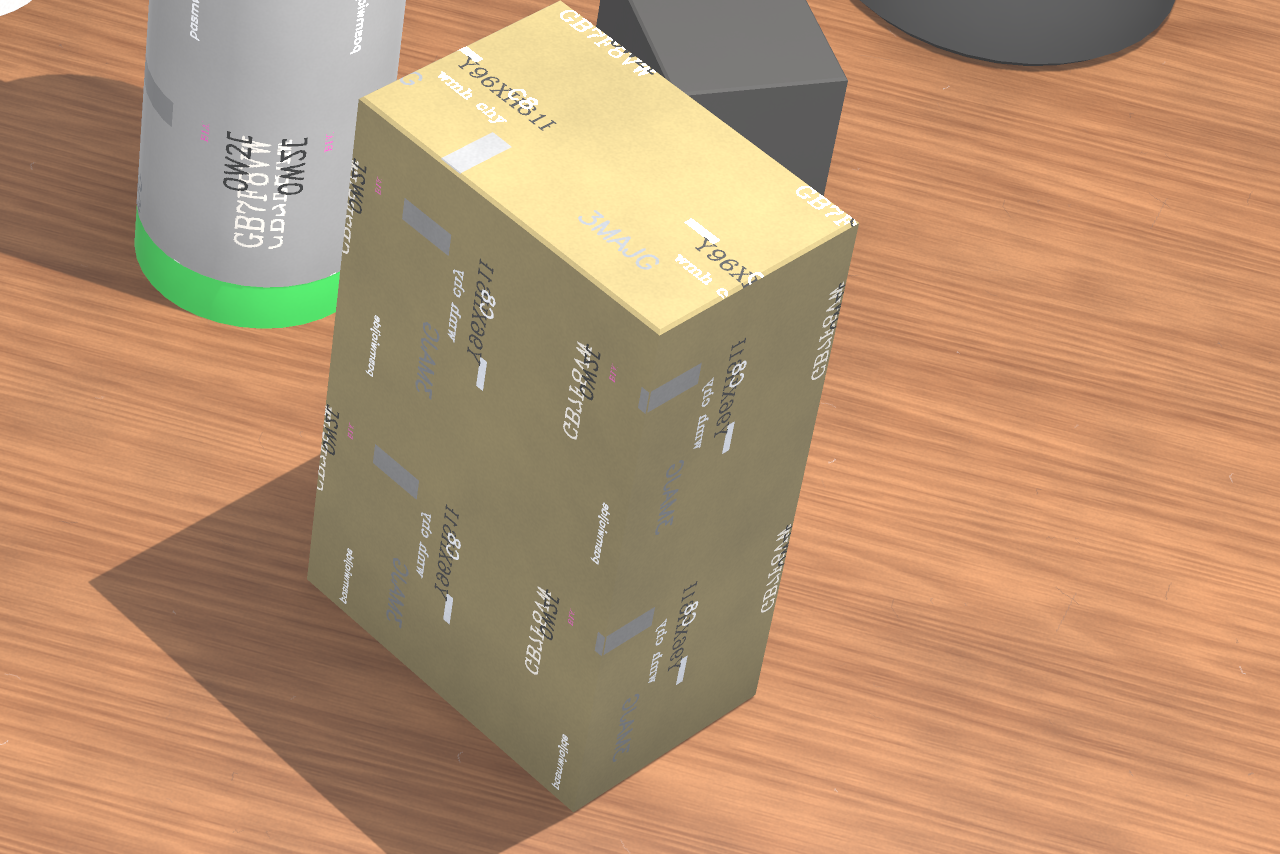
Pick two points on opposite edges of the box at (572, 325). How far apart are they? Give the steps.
Physical size: about 17.4 cm
Edges: (483, 733), (632, 54)
Apparent size = sqrt((632 - 483)^2 + (733 - 54)^2) = 695 px
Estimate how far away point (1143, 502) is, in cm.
110.6
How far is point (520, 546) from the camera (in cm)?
96.6
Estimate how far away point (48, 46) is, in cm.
118.5
